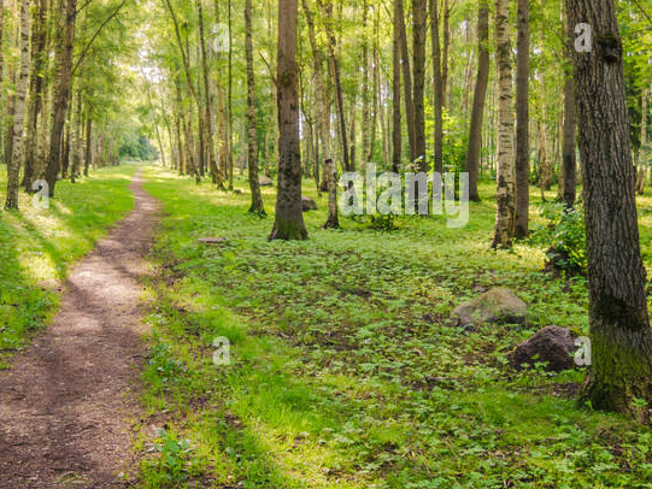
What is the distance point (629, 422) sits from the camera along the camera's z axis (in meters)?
6.58

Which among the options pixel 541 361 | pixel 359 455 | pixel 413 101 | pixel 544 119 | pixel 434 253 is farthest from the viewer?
pixel 544 119

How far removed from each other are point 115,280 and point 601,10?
10.9 meters

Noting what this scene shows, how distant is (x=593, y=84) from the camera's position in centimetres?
671

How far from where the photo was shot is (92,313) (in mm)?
11804

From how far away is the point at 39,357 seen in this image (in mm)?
9635

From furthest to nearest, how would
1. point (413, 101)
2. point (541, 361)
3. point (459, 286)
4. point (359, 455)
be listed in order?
point (413, 101) > point (459, 286) > point (541, 361) > point (359, 455)

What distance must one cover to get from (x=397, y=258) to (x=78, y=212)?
13.7 meters

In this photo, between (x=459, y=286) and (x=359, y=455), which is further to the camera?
(x=459, y=286)

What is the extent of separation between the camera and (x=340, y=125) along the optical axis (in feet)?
89.0

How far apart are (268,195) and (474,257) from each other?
72.3ft

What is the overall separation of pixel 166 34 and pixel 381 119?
22.3m

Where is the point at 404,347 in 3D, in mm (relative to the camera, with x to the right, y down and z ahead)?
(1129, 1427, 9472)

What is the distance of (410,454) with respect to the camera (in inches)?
248

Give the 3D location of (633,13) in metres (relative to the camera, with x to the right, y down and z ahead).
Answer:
(19.64, -14.65, 42.07)

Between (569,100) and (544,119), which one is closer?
(569,100)

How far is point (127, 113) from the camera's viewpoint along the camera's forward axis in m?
80.9

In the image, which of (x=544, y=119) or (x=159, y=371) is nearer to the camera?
(x=159, y=371)

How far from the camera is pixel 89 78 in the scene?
43379 mm

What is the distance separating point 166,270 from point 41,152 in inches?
917

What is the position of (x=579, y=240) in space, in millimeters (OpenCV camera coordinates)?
(4968, -80, 12962)

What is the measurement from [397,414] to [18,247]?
40.7 ft

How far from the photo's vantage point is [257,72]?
186 ft
